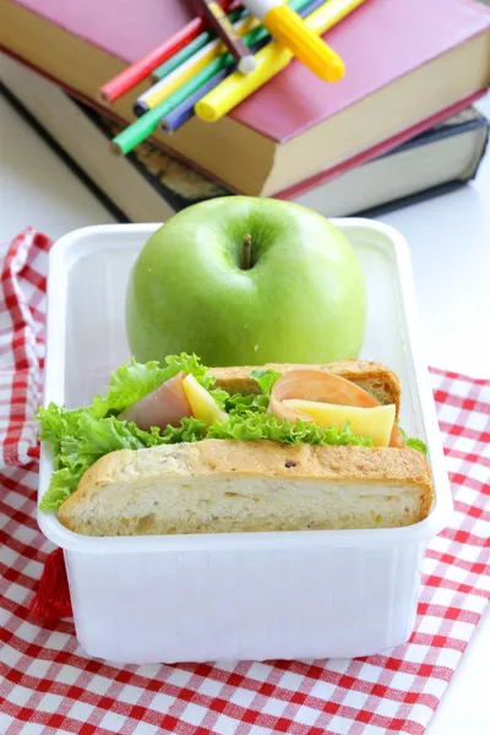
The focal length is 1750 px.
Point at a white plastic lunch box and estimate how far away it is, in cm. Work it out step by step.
Position in the image: (233, 565)
Edges: (123, 227), (306, 657)
Span in the image = sqrt((306 - 123)**2 + (657 - 227)**2) = 467 px
Actual span ~ 15.4 cm
Distance from the camera = focal length * actual span / span in the image = 1750 * 15.4 / 467 = 57.7 cm
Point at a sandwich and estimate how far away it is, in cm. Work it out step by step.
Position in the image: (235, 450)
Edges: (55, 453), (423, 446)
Span in the image = sqrt((423 - 55)**2 + (453 - 446)**2) = 368 px
Actual span ~ 11.5 cm
Distance from the camera = focal length * actual span / span in the image = 1750 * 11.5 / 368 = 54.7 cm
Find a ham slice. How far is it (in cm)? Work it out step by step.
Position in the image: (321, 395)
Edges: (275, 385), (396, 424)
Span in the image = sqrt((396 - 275)**2 + (424 - 385)**2) = 127 px
Actual span ~ 4.1 cm
Distance from the camera = focal length * actual span / span in the image = 1750 * 4.1 / 127 = 56.5 cm
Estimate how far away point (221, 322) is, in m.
0.60
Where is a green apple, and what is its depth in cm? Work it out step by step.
Position in the image: (246, 287)
Edges: (129, 287), (364, 287)
Span in the image = 364 - 129 = 235 px
Actual span ~ 8.2 cm
Distance from the camera = focal length * actual span / span in the image = 1750 * 8.2 / 235 = 61.1 cm
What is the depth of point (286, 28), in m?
0.72
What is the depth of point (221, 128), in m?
0.72
